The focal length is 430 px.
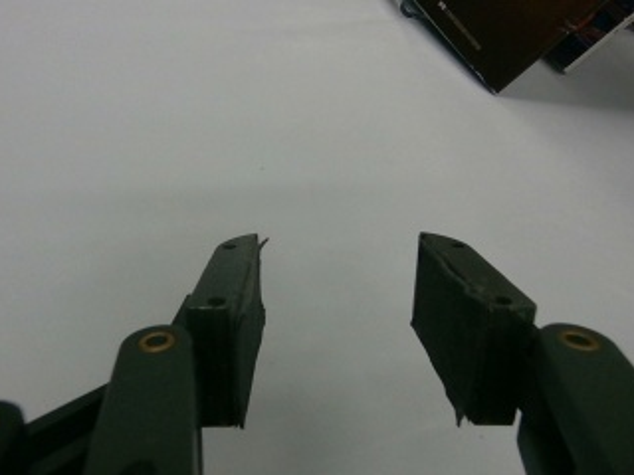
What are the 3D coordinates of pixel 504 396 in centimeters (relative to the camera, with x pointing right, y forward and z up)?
(3.1, 7.3, -2.7)

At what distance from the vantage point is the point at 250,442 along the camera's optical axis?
0.116 meters

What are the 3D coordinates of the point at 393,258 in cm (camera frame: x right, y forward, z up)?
(2.8, 16.0, -0.8)

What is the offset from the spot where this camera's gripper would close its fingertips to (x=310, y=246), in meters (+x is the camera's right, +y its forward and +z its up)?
(-0.009, 0.041, 0.004)

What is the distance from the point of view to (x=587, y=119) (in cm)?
24.5

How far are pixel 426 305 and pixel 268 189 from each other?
9.1cm

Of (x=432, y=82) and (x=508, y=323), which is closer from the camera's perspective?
(x=508, y=323)

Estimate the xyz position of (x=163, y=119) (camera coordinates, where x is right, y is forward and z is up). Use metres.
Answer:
(-0.064, 0.177, 0.049)

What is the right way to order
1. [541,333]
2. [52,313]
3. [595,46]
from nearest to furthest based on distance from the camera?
[541,333] < [52,313] < [595,46]

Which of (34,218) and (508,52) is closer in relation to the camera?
(34,218)

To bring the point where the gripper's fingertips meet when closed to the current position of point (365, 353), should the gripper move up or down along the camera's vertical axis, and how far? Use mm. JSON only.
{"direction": "down", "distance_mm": 29}

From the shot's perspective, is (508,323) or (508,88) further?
(508,88)

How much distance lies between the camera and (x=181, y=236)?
14.7 centimetres

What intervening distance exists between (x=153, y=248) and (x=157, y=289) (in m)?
0.016

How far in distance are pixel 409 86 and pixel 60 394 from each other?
205 millimetres

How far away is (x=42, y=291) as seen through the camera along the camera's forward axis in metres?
0.128

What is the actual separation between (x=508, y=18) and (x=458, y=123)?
0.068m

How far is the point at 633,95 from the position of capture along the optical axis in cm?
27.3

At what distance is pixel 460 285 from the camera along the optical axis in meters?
0.079

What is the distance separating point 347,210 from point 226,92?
0.269 feet

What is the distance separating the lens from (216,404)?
2.93 inches

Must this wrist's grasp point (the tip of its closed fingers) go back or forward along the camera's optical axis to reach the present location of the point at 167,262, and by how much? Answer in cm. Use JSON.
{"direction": "forward", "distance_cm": 2.7}

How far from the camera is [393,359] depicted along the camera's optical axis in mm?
138

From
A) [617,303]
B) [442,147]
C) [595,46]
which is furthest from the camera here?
[595,46]

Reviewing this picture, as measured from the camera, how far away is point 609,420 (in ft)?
0.169

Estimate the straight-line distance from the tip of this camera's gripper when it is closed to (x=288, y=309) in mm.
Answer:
34

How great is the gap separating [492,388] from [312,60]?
0.636 feet
